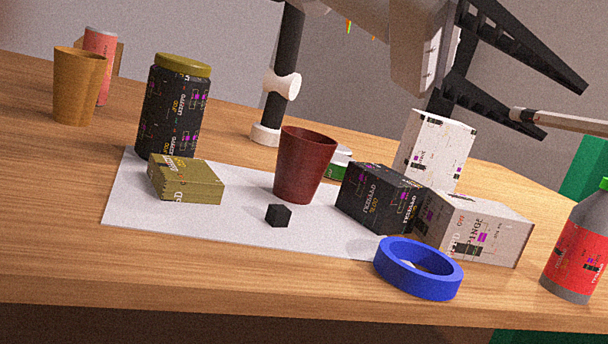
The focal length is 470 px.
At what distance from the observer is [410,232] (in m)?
0.667

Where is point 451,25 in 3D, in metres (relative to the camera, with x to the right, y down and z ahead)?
(0.093, -0.092, 0.294)

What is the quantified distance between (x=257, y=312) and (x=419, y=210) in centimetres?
32.2

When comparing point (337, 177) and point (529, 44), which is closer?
point (529, 44)

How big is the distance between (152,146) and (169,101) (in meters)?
0.066

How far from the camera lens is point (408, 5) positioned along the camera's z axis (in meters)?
0.278

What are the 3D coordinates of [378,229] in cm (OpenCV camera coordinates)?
(10.0, 7.7, 62.2)

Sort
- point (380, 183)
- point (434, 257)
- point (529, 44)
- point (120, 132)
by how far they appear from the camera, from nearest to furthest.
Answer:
point (529, 44) → point (434, 257) → point (380, 183) → point (120, 132)

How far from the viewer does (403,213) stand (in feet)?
2.093

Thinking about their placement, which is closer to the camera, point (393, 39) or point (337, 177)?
point (393, 39)

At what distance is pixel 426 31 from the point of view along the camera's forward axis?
28.7 centimetres

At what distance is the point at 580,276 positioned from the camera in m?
0.590

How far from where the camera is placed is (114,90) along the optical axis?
3.300 ft

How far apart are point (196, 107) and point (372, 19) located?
0.357 m

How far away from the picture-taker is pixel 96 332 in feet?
4.814

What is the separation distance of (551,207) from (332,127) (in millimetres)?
615

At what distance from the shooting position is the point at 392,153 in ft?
4.098
